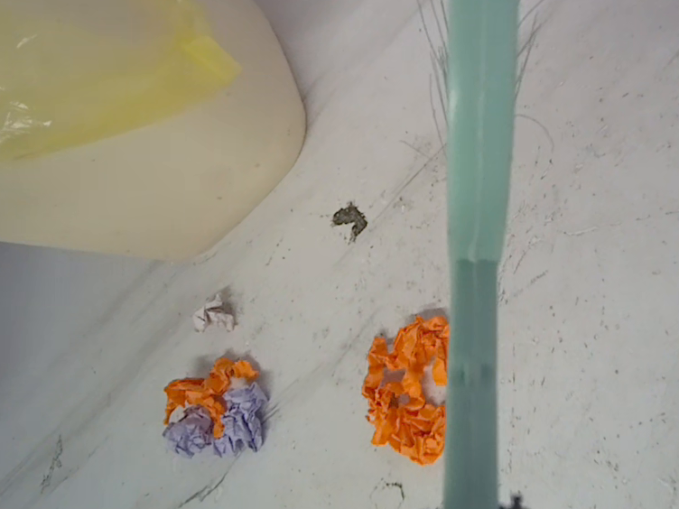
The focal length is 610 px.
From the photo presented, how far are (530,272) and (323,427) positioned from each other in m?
0.172

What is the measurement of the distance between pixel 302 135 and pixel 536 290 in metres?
0.224

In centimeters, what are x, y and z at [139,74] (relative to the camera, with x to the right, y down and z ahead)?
(-10.5, -9.4, 35.7)

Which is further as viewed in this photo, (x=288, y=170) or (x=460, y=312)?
(x=288, y=170)

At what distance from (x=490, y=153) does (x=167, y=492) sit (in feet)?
1.582

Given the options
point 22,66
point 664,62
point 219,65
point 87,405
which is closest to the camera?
point 664,62

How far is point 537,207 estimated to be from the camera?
339mm

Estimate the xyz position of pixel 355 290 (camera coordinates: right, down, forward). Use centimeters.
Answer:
(1.5, 2.1, 42.2)

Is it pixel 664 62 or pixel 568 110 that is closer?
pixel 664 62

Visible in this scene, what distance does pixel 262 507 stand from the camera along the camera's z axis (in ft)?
1.462

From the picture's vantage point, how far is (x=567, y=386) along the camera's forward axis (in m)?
0.312

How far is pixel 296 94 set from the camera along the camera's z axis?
478 millimetres

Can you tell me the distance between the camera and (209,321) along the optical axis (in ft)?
1.644

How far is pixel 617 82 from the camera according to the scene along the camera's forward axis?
0.316m

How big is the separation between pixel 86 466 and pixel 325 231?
304 millimetres

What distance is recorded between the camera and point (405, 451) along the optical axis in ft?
1.183

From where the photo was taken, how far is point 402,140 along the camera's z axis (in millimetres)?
416

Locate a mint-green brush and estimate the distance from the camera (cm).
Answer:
[479, 46], 8.8 cm
